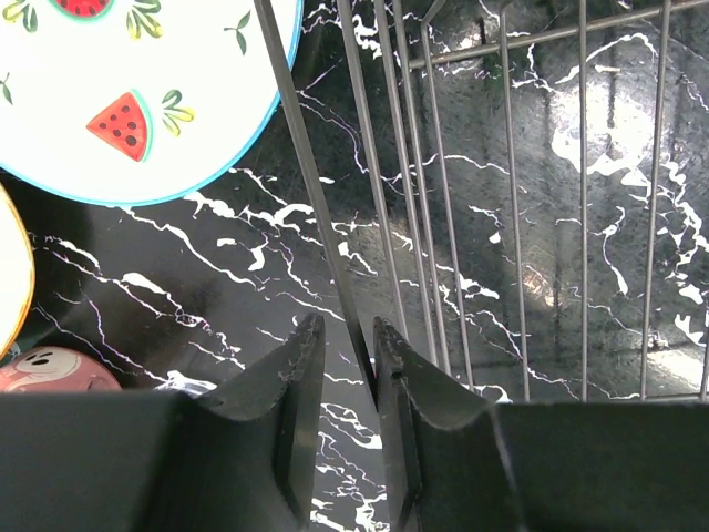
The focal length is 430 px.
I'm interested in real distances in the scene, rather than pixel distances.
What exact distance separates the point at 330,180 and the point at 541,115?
0.11m

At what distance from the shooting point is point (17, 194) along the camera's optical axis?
0.25m

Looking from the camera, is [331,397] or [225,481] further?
[331,397]

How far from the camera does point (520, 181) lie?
21.7 cm

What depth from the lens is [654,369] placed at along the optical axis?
251 mm

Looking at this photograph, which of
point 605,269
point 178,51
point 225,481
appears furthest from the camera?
point 605,269

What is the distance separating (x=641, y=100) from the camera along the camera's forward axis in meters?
0.20

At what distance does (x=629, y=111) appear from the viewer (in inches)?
7.80

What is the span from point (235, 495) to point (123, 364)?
0.933ft

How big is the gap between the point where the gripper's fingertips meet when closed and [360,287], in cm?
10.1

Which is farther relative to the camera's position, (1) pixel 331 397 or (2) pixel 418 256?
(1) pixel 331 397

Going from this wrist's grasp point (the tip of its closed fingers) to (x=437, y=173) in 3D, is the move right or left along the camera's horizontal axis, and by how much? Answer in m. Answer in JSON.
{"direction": "right", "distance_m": 0.043}

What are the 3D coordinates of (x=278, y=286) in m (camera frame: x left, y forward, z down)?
(0.046, 0.256, 0.010)

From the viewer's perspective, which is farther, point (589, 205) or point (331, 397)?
point (331, 397)

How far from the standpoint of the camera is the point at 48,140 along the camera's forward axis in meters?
0.22

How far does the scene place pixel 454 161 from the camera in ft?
0.71

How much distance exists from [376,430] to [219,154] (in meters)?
0.20

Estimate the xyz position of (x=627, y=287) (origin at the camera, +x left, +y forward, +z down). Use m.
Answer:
(-0.148, 0.233, 0.010)

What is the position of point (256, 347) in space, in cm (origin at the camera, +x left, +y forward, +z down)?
(6.3, 27.5, 4.9)

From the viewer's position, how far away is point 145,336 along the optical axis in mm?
281

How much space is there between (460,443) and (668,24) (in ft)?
0.73

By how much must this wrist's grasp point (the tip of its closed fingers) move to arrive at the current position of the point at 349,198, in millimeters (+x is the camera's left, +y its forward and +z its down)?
(2, 80, -57)

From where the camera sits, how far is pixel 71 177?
220 mm

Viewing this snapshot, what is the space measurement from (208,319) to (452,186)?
16.7 centimetres

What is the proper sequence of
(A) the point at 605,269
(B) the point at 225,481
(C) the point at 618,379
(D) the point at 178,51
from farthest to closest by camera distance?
1. (C) the point at 618,379
2. (A) the point at 605,269
3. (D) the point at 178,51
4. (B) the point at 225,481

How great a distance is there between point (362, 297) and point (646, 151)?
0.16 metres

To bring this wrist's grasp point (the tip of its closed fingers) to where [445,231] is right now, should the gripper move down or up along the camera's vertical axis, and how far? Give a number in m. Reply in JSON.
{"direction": "up", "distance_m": 0.040}
